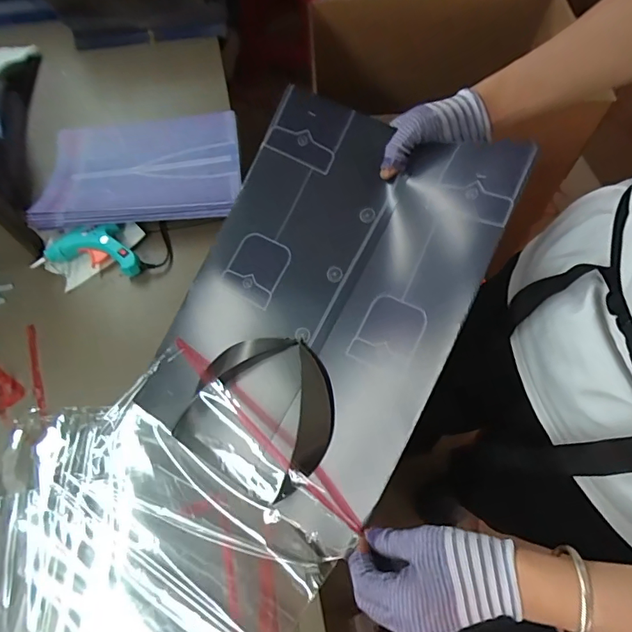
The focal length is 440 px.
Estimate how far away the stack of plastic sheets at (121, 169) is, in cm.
66.6
